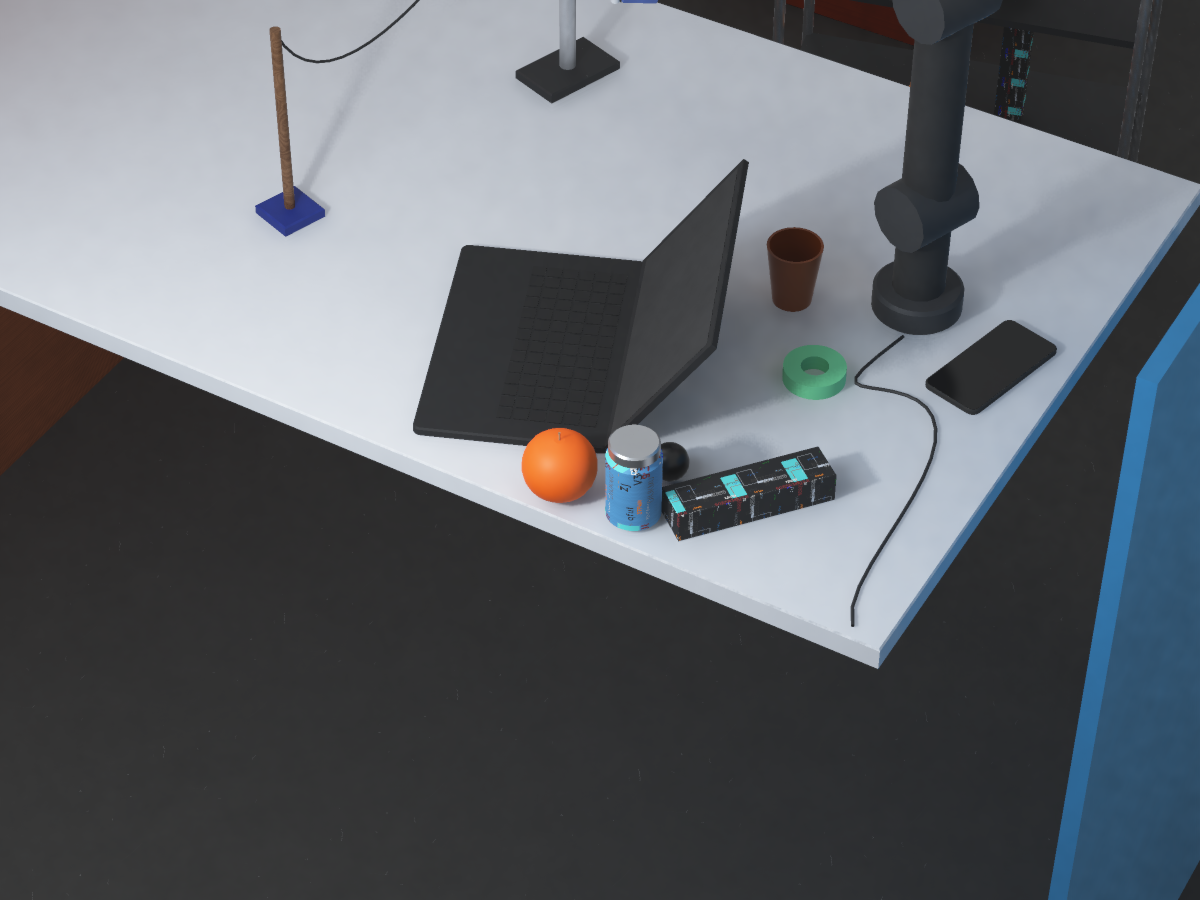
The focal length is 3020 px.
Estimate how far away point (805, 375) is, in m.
3.384
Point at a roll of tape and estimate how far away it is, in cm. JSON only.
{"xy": [814, 382], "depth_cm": 337.6}
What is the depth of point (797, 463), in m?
3.252
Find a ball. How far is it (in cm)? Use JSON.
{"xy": [674, 461], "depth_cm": 325.7}
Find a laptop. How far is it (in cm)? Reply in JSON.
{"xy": [578, 332], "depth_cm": 344.5}
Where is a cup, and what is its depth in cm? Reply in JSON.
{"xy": [793, 267], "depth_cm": 343.6}
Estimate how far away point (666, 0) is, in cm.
532.9
